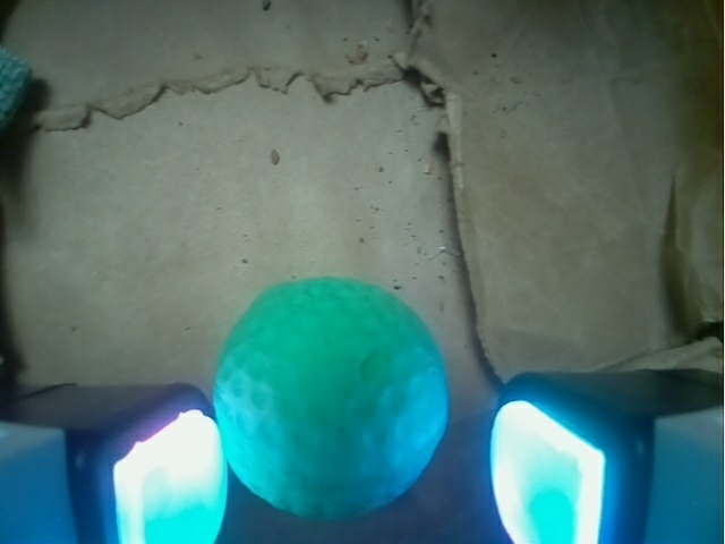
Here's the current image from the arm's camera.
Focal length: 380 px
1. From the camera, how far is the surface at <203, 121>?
approximately 3.2 in
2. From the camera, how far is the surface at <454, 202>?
approximately 3.5 in
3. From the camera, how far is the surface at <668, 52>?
approximately 3.4 in
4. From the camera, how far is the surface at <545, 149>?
approximately 3.7 in
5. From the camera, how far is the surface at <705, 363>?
approximately 3.0 in
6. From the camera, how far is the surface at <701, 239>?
approximately 3.3 in
